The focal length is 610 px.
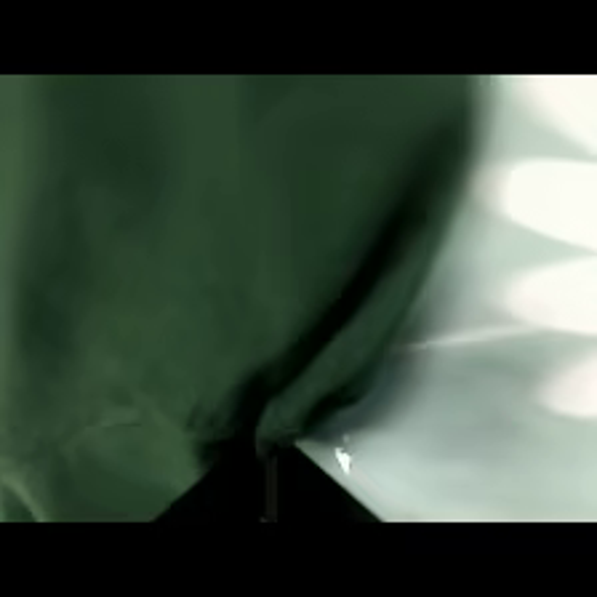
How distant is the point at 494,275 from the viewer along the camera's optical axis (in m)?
0.131

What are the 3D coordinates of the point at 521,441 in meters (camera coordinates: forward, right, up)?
(0.146, 0.062, -0.026)

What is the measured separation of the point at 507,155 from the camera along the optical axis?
0.118 meters

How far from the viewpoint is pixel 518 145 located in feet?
0.380

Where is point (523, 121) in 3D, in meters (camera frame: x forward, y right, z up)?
(0.113, 0.049, 0.039)

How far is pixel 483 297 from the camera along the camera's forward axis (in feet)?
0.440

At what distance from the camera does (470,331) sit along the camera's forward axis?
0.454ft

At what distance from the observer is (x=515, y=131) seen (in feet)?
0.377

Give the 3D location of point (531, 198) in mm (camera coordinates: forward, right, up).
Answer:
(119, 53, 26)

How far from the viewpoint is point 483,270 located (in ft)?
0.432

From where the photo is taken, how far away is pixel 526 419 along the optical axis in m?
0.142

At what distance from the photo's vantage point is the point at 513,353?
0.442 ft
